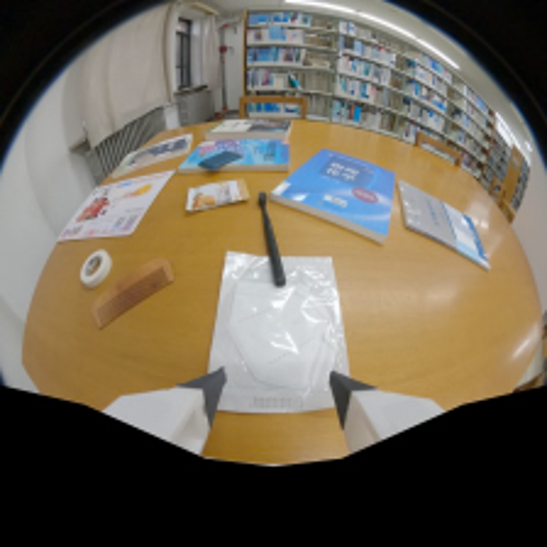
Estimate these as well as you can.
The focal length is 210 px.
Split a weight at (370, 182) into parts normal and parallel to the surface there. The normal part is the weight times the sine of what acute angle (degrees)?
89 degrees
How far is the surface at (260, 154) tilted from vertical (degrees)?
89 degrees
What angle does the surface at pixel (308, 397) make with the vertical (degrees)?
89 degrees
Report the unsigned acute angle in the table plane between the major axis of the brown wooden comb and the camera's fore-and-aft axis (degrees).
50 degrees
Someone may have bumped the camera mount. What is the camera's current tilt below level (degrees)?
54 degrees
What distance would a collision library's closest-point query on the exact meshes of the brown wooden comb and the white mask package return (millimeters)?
69 mm
